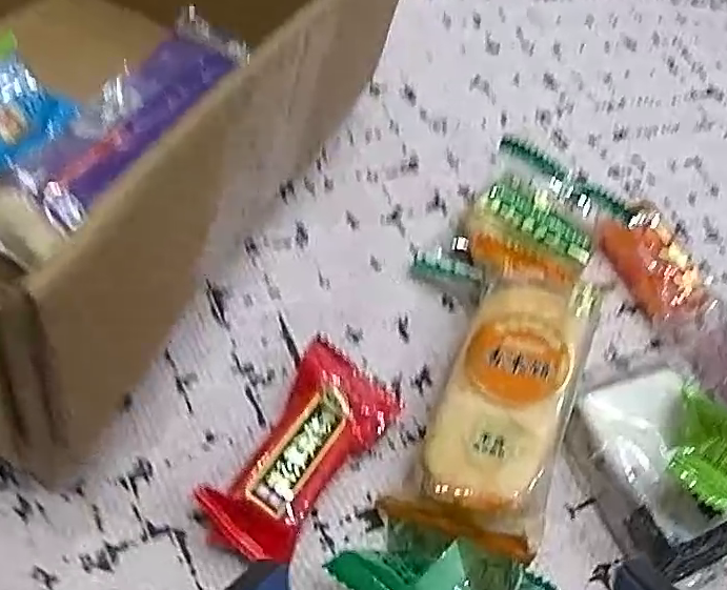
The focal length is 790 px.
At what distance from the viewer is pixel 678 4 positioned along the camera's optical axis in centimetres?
46.4

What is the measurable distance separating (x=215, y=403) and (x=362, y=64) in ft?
0.423

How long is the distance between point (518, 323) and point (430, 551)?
7.5 centimetres

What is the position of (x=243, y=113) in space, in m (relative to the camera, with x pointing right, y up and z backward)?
(-0.029, 0.044, -0.186)

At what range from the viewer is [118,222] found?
5.80 inches

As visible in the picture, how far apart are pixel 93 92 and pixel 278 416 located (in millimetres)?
148

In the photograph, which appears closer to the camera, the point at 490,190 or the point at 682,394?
the point at 682,394

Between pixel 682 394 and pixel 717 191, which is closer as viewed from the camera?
pixel 682 394

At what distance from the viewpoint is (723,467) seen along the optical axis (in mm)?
208

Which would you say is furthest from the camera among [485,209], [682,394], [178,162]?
[485,209]

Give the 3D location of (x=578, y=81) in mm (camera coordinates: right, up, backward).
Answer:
(107, 112, -382)

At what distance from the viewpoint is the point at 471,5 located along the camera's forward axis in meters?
0.388

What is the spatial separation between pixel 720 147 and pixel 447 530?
0.940ft

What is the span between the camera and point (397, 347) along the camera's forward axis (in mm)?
262

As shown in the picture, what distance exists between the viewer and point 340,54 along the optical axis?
238 mm

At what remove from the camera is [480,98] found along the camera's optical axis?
35.1 cm

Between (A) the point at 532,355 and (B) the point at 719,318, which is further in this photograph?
(B) the point at 719,318

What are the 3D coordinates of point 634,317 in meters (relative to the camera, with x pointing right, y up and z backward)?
(0.109, -0.008, -0.303)

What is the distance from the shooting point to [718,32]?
0.463m

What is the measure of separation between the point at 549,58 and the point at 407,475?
0.807 ft

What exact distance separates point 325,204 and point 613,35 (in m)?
0.229

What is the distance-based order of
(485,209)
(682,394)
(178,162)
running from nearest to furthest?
(178,162) → (682,394) → (485,209)

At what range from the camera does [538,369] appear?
0.227 m
